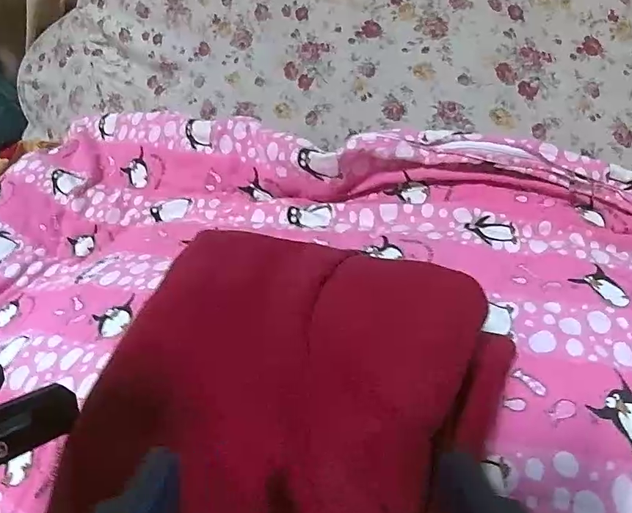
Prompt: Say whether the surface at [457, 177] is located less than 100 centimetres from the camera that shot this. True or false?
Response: True

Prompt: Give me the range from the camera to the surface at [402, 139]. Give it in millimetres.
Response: The surface at [402, 139] appears at a camera distance of 449 millimetres.

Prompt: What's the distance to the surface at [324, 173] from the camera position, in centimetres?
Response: The surface at [324, 173] appears at a camera distance of 48 centimetres.

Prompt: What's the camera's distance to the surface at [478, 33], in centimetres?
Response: The surface at [478, 33] sits 45 centimetres from the camera.

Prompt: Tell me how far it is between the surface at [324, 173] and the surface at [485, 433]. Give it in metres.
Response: The distance separating the surface at [324, 173] and the surface at [485, 433] is roughly 0.34 metres.

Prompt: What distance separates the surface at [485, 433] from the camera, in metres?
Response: Seen from the camera, the surface at [485, 433] lies at a depth of 0.20 metres.

